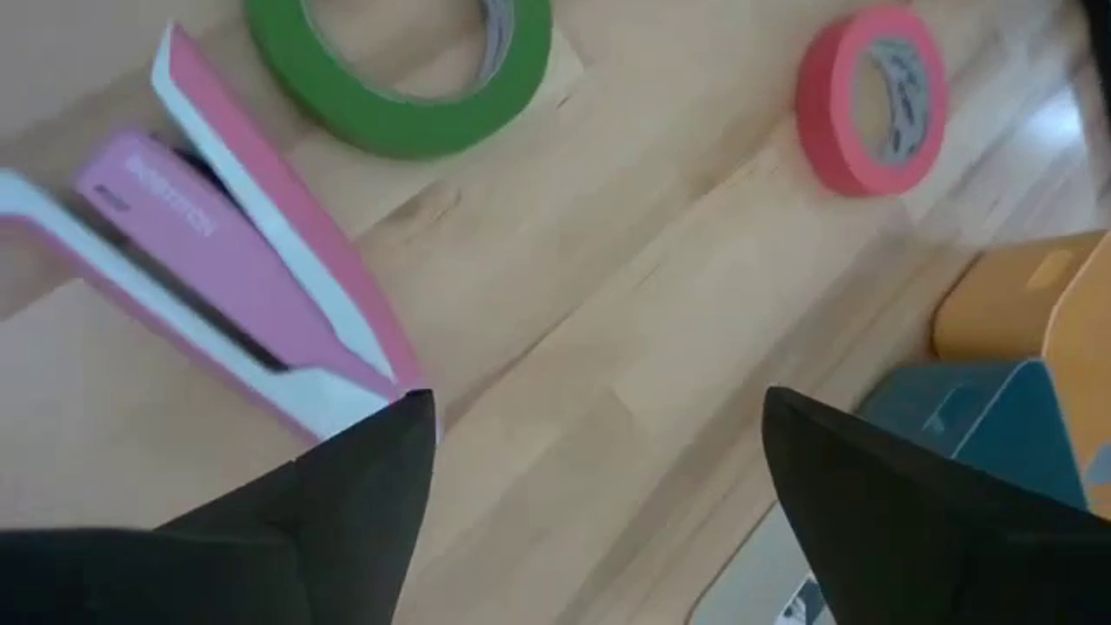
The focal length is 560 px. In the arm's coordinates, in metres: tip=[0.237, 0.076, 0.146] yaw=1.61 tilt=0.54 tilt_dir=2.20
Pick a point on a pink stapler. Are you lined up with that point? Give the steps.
Pink stapler: at (233, 269)
Going straight down, the gripper lands at: (413, 335)
Offset right in the picture ≈ -0.070 m
Offset up in the picture ≈ 0.029 m
Picture right, in the arm's axes = (cos(yaw), sin(yaw)) = (cos(1.61), sin(1.61)) = (-0.039, 0.999)
Picture up, in the arm's axes = (-sin(yaw), cos(yaw)) = (-0.999, -0.039)
Move = offset right × picture right + offset up × picture up = -0.070 × (-0.039, 0.999) + 0.029 × (-0.999, -0.039) = (-0.026, -0.071) m
Target = tip + move = (0.237, 0.076) + (-0.026, -0.071) = (0.211, 0.005) m
Distance to move = √((-0.026)² + (-0.071)²) = 0.076 m
Lined up (within 0.02 m)? 0.076 ≥ 0.02, so no
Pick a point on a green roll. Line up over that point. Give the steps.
Green roll: at (403, 127)
Going straight down, the gripper lands at: (413, 335)
Offset right in the picture ≈ -0.009 m
Offset up in the picture ≈ 0.086 m
Picture right, in the arm's axes = (cos(yaw), sin(yaw)) = (cos(1.61), sin(1.61)) = (-0.039, 0.999)
Picture up, in the arm's axes = (-sin(yaw), cos(yaw)) = (-0.999, -0.039)
Move = offset right × picture right + offset up × picture up = -0.009 × (-0.039, 0.999) + 0.086 × (-0.999, -0.039) = (-0.086, -0.012) m
Target = tip + move = (0.237, 0.076) + (-0.086, -0.012) = (0.151, 0.064) m
Distance to move = √((-0.086)² + (-0.012)²) = 0.087 m
Lined up already (within 0.02 m)? 0.087 ≥ 0.02, so no
